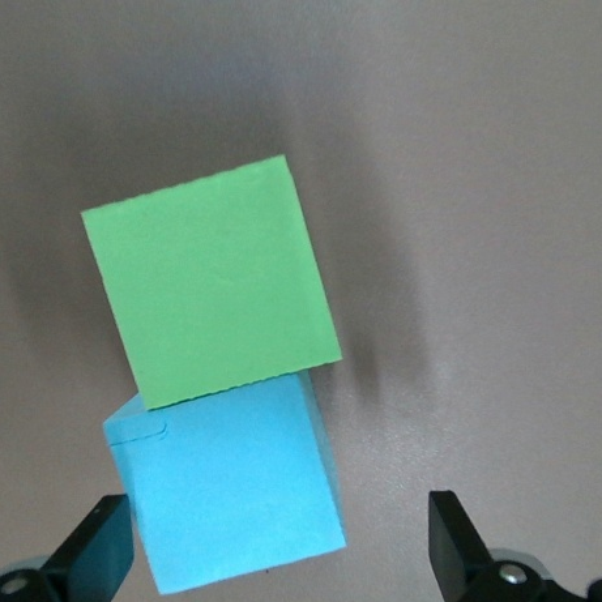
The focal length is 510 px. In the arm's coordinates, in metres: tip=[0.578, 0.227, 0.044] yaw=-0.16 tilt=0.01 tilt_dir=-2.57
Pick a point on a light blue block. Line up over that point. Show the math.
Light blue block: at (231, 490)
Going straight down, the gripper lands at: (282, 499)
Gap right in the picture ≈ -0.014 m
Gap up in the picture ≈ 0.011 m
Picture right, in the arm's axes = (cos(yaw), sin(yaw)) = (cos(-0.16), sin(-0.16)) = (0.987, -0.159)
Picture up, in the arm's axes = (-sin(yaw), cos(yaw)) = (0.159, 0.987)
Move = gap right × picture right + gap up × picture up = -0.014 × (0.987, -0.159) + 0.011 × (0.159, 0.987) = (-0.012, 0.013) m
Target = tip + move = (0.578, 0.227) + (-0.012, 0.013) = (0.566, 0.240) m
Length of the move = √((-0.012)² + 0.013²) = 0.018 m
Lined up before the move (within 0.02 m)? 0.018 < 0.02, so yes
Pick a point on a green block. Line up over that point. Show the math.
Green block: at (206, 280)
Going straight down, the gripper lands at: (282, 499)
Gap right in the picture ≈ -0.019 m
Gap up in the picture ≈ 0.072 m
Picture right, in the arm's axes = (cos(yaw), sin(yaw)) = (cos(-0.16), sin(-0.16)) = (0.987, -0.159)
Picture up, in the arm's axes = (-sin(yaw), cos(yaw)) = (0.159, 0.987)
Move = gap right × picture right + gap up × picture up = -0.019 × (0.987, -0.159) + 0.072 × (0.159, 0.987) = (-0.007, 0.074) m
Target = tip + move = (0.578, 0.227) + (-0.007, 0.074) = (0.571, 0.301) m
Length of the move = √((-0.007)² + 0.074²) = 0.074 m
Lined up before the move (within 0.02 m)? 0.074 ≥ 0.02, so no
